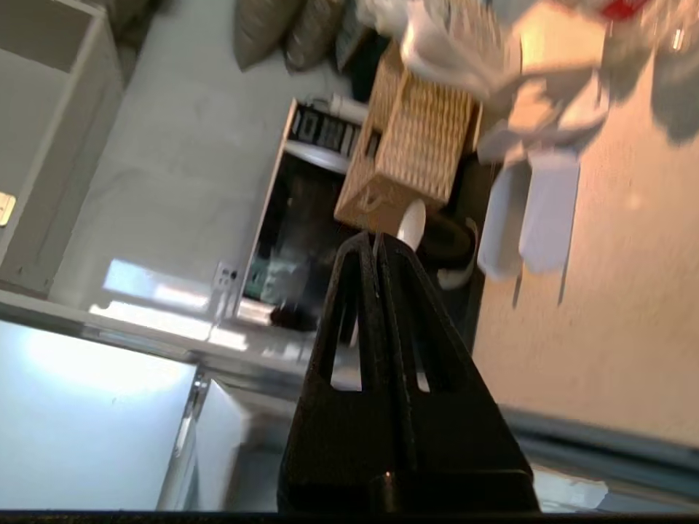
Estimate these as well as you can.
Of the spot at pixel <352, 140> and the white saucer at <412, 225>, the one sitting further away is the spot at pixel <352, 140>.
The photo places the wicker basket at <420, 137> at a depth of seventy-nine centimetres.
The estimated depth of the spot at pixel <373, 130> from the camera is one hundred eight centimetres.
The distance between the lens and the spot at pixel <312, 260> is one hundred two centimetres.
